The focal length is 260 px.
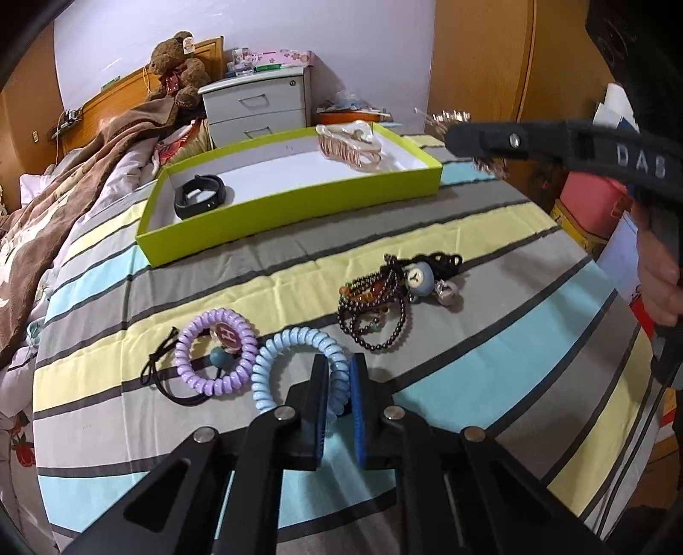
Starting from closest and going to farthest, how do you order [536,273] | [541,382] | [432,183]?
[541,382] < [536,273] < [432,183]

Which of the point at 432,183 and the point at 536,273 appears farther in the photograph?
the point at 432,183

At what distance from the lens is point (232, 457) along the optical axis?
0.200ft

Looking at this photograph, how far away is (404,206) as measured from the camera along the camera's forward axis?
8.85 inches

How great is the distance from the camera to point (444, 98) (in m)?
0.861

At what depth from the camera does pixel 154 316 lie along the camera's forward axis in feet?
0.502

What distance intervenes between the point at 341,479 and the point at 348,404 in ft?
0.126

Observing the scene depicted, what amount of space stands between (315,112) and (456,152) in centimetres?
125.2

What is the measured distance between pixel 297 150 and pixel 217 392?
291 mm

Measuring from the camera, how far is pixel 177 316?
0.505 ft

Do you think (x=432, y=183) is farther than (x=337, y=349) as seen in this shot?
Yes

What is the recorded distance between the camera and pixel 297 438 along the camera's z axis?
0.068 metres

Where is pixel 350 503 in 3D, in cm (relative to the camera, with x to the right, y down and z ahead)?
(0.6, 9.6, 9.2)

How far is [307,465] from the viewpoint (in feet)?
0.209

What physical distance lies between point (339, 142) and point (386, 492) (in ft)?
0.980

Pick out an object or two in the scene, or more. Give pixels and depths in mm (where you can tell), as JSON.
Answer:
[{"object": "purple spiral hair tie", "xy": [215, 351]}, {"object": "lime-green box", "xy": [298, 213], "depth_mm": 200}, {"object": "striped cloth", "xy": [490, 341], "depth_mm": 142}, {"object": "blue spiral hair tie", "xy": [298, 371]}, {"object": "black band", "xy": [200, 198]}, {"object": "thin black elastic", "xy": [164, 376], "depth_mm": 128}]

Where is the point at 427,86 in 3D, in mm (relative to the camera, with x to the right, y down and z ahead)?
(484, -1113, 1021)

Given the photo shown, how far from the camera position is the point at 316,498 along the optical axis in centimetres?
9.4
